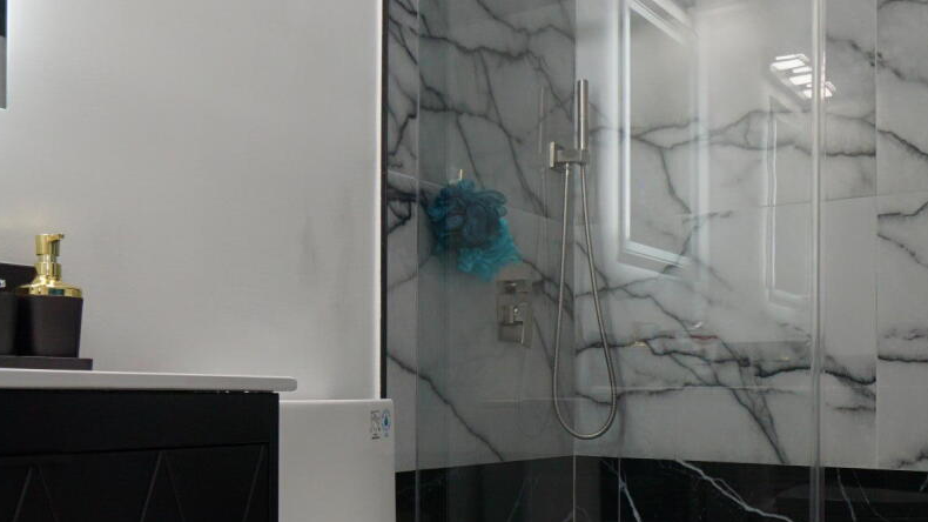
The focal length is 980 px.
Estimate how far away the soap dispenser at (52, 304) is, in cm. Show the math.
Opposite edges: (52, 233), (51, 360)
Real size ≈ 16.0 cm
Size in the image = √((52 − 51)² + (360 − 233)²) = 127 px
Distance from the camera = focal length × real size / size in the image = 980 × 16.0 / 127 = 123.5 cm
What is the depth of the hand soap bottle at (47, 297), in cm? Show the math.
Opposite edges: (51, 233), (51, 361)
Real size ≈ 16.0 cm
Size in the image = 361 − 233 = 128 px
Distance from the camera = focal length × real size / size in the image = 980 × 16.0 / 128 = 122.5 cm
